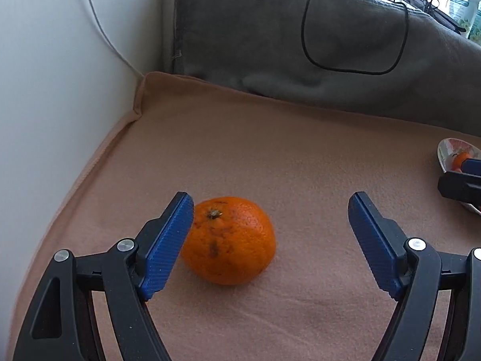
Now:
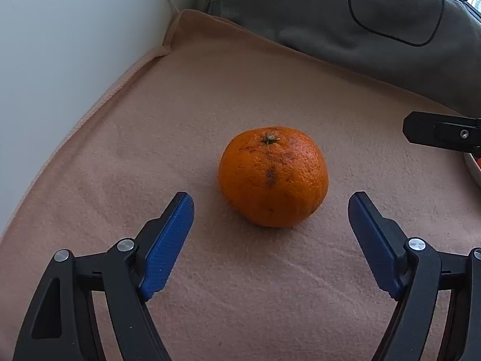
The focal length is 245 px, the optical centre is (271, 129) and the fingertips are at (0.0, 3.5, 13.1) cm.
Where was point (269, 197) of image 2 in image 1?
[215, 265]
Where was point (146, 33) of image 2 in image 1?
[114, 104]
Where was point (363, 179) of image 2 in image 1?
[324, 226]
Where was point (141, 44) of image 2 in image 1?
[111, 115]
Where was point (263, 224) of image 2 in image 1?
[220, 283]
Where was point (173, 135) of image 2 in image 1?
[144, 204]
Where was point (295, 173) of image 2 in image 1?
[234, 245]
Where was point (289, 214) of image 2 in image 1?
[236, 276]
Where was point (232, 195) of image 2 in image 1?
[188, 262]
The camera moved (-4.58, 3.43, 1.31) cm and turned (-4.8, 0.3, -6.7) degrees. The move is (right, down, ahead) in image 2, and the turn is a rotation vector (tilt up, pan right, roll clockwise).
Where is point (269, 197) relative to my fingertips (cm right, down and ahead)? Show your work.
Match in image 1: (215, 265)
Lens distortion: too large to triangulate
Estimated depth ≈ 13.4 cm
Right of the camera = (x − centre x) × depth / focal length = (269 − 271) × 13.4 / 245 = -0.1 cm
Down from the camera = (y − centre y) × depth / focal length = (197 − 129) × 13.4 / 245 = 3.7 cm
From the fingertips = (right, down, depth) − fingertips = (-0.1, 3.7, 13.4) − (0.0, 3.5, 13.1) = (-0.1, 0.2, 0.3) cm
If I closed now, would that point be between the fingertips? yes
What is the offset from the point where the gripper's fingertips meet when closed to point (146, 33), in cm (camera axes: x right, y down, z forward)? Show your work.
Match in image 1: (114, 104)
Lens distortion: too large to triangulate
Estimated depth ≈ 23.4 cm
Right of the camera ≈ -14.0 cm
Down from the camera ≈ -10.8 cm
From the fingertips = (right, down, depth) − fingertips = (-14.0, -10.8, 23.4) − (0.0, 3.5, 13.1) = (-14.0, -14.3, 10.3) cm
If I closed now, would that point be between the fingertips? no
